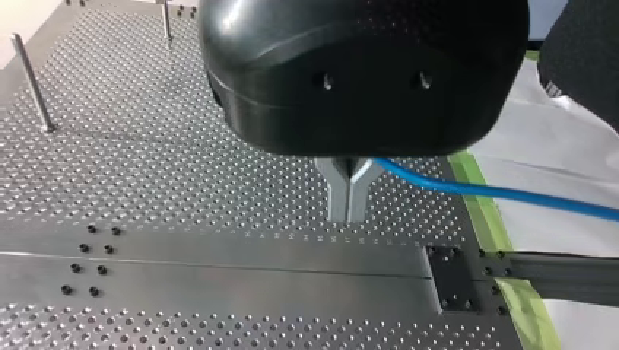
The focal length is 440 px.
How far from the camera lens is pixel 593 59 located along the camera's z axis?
37.49 inches

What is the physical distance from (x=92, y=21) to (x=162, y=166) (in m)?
0.49

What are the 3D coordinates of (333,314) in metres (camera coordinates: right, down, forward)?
(0.023, 0.151, 0.535)

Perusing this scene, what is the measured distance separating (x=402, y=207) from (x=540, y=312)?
9.03 inches

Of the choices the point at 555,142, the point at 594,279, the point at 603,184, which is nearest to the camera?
the point at 594,279

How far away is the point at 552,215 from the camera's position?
713mm

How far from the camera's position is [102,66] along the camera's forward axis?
2.729ft

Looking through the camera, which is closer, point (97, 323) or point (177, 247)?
point (97, 323)

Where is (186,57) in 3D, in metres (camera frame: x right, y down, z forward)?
(-0.257, -0.263, 0.892)

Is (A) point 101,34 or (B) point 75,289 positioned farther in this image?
(A) point 101,34

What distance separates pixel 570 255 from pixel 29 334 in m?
0.71

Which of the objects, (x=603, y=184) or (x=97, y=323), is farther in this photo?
(x=603, y=184)

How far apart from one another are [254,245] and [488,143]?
0.49 metres

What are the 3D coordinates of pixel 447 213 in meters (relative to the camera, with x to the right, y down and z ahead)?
(0.204, 0.038, 0.680)

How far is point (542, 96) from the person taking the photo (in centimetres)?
102.9

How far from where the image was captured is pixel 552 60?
1051 millimetres

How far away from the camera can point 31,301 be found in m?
0.50

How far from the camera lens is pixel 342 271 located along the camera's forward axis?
58.0 cm

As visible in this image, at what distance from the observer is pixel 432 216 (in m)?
0.67

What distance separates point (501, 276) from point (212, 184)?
1.407 ft

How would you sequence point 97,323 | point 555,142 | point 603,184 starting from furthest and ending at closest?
point 555,142
point 603,184
point 97,323

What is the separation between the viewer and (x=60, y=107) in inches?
28.87

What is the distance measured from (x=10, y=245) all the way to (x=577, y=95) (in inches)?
43.60
